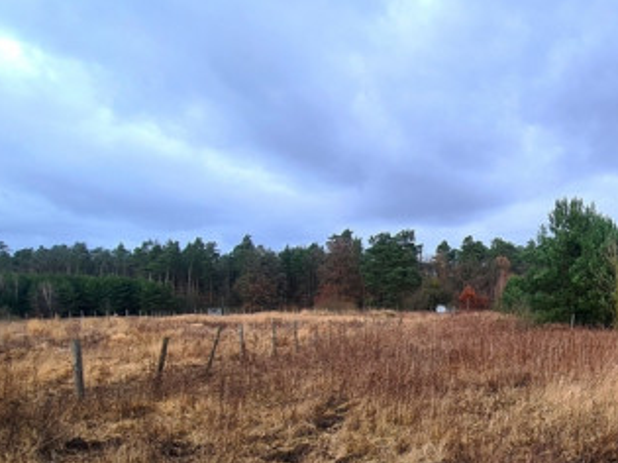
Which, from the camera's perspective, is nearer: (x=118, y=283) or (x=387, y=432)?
(x=387, y=432)

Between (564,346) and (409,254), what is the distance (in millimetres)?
56313

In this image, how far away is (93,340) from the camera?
2241 centimetres

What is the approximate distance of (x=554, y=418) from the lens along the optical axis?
5.28 metres

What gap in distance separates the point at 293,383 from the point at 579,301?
15.4 meters

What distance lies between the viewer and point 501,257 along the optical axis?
7342 centimetres

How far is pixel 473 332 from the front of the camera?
623 inches

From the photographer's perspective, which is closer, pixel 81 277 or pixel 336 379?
pixel 336 379

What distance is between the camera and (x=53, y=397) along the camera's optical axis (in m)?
9.28

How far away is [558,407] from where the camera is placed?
5611 mm

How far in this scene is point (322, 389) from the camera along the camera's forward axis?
834 centimetres

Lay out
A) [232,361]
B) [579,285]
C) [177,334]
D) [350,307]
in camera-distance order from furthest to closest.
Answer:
1. [350,307]
2. [177,334]
3. [579,285]
4. [232,361]

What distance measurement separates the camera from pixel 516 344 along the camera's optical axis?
1040 centimetres

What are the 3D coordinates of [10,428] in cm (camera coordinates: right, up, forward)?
(-348, -248, 681)

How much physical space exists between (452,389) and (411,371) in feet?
3.99

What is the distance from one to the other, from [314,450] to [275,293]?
71486 millimetres

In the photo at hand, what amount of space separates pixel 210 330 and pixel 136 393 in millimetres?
20225

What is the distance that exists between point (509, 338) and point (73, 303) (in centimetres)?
7024

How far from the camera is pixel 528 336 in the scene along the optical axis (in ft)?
39.3

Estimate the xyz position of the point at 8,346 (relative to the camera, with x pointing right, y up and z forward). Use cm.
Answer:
(-1029, -443, 2060)

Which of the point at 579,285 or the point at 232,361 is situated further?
the point at 579,285

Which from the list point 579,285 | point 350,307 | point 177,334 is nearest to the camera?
point 579,285

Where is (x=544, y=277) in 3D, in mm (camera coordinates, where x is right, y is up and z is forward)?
(10173, -2009, 20051)
